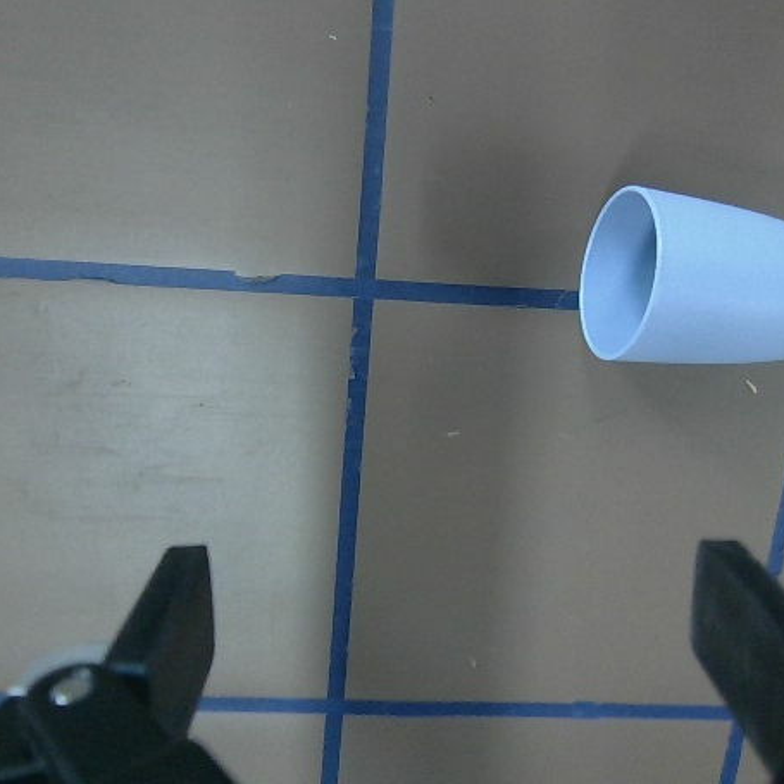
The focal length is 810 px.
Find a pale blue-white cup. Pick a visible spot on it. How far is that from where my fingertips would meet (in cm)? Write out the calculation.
Where the fingertips would meet: pixel (451, 563), depth ~ 15.9 cm
Pale blue-white cup: pixel (691, 280), depth ~ 32.7 cm
Ahead = object depth - fingertip depth = 32.7 - 15.9 = 16.8 cm
Right of the fingertips ~ 11.0 cm
Down from the fingertips ~ -7.4 cm
Distance = sqrt(ahead**2 + right**2 + down**2) = sqrt(16.8**2 + 11.0**2 + (-7.4)**2) = 21.4 cm
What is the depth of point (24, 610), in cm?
42.9
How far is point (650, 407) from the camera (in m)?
0.420
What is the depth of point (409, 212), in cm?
38.8
